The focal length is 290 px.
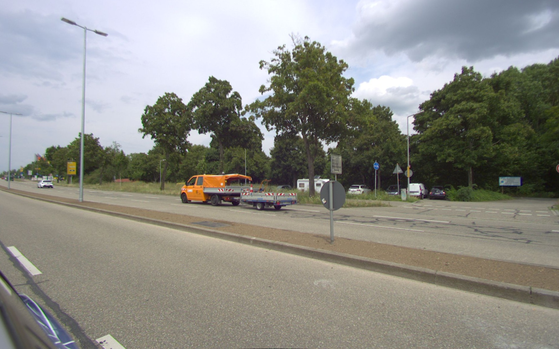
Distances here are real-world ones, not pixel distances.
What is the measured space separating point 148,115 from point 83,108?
58.7 feet

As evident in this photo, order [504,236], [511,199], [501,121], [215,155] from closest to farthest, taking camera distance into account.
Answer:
[504,236]
[511,199]
[501,121]
[215,155]

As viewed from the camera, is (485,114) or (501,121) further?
(501,121)

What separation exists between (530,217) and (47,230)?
1926cm

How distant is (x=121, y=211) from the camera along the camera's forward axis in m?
12.2

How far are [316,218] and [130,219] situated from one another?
723 centimetres

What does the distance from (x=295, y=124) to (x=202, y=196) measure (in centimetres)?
926

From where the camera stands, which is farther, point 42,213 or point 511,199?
point 511,199

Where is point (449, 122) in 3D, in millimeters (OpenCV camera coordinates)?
(17927, -5112, 29877)

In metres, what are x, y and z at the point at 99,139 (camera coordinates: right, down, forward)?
(-32.88, -6.23, 54.28)

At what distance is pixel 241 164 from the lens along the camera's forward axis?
191ft

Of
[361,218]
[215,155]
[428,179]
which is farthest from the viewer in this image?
[215,155]

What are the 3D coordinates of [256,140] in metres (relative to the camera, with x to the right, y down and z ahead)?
(-1.83, -3.12, 28.59)

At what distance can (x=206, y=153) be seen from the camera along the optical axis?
6406 centimetres

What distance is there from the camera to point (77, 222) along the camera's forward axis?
10318mm

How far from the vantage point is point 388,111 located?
4258 cm

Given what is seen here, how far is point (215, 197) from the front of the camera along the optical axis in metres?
17.6

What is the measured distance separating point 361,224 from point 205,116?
21.0 meters

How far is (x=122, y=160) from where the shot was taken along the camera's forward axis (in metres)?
46.3

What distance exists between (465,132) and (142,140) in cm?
3944

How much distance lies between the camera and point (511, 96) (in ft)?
102

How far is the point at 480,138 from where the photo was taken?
32236 mm

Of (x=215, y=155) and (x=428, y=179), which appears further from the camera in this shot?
(x=215, y=155)
